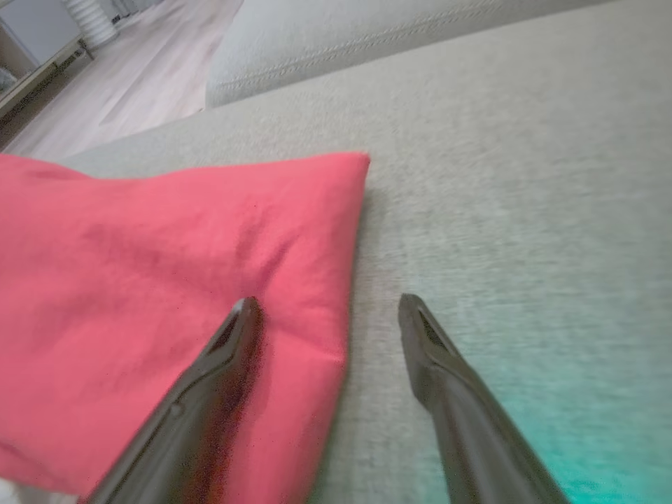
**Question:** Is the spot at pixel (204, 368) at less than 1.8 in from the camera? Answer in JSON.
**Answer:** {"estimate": false}

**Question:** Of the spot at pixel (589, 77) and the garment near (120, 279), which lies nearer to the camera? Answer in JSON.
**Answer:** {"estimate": "garment near (120, 279)"}

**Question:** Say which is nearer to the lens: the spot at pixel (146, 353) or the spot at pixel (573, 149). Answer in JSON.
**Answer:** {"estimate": "spot at pixel (146, 353)"}

